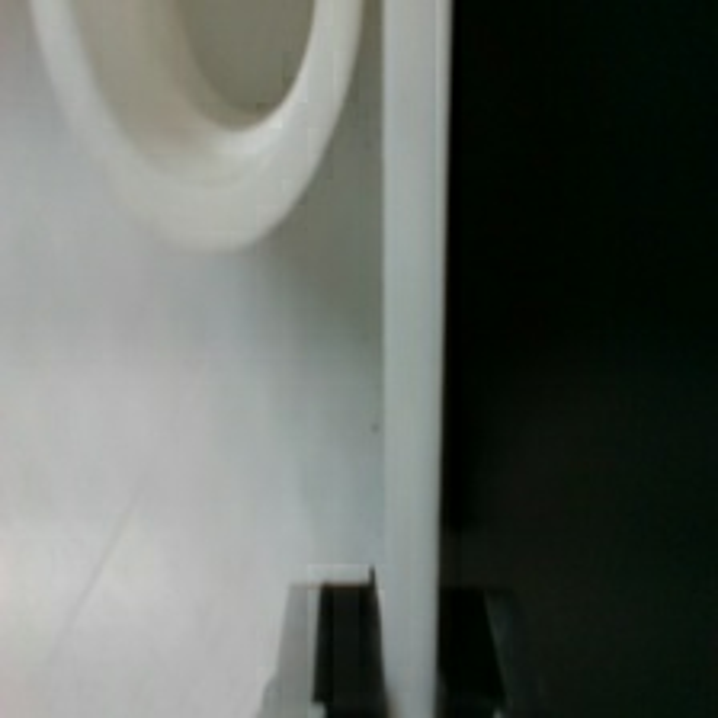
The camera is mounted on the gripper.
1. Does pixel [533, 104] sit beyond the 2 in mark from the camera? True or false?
True
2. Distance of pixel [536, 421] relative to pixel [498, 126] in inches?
1.3
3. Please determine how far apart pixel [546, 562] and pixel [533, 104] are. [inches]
2.1
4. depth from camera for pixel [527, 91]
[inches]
3.5
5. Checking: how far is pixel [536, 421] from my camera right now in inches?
4.0
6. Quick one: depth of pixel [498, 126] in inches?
3.6
